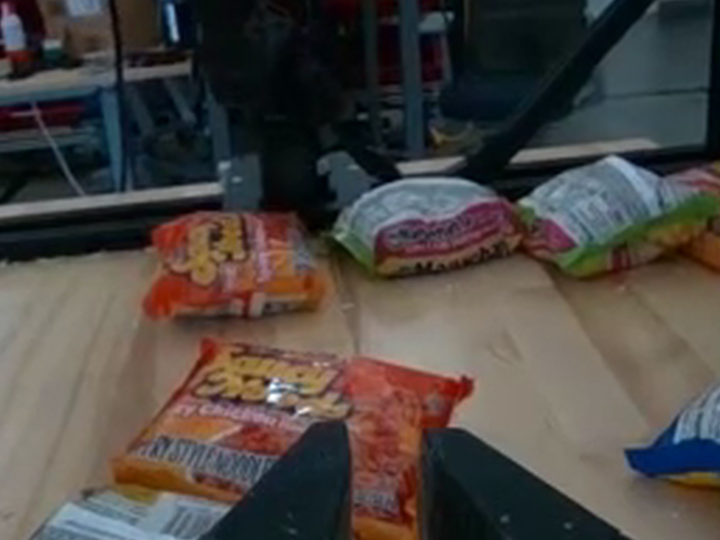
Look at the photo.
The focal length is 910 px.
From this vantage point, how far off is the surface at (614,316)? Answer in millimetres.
About 566 millimetres.
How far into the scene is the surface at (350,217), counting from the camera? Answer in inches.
The depth is 27.0 inches.
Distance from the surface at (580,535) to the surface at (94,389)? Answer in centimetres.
Looks like 48.6 centimetres.
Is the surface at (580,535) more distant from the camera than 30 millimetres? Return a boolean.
true
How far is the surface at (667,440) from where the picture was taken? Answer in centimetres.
Close to 39.4 centimetres.
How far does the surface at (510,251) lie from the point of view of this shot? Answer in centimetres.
Somewhere near 67.7 centimetres.
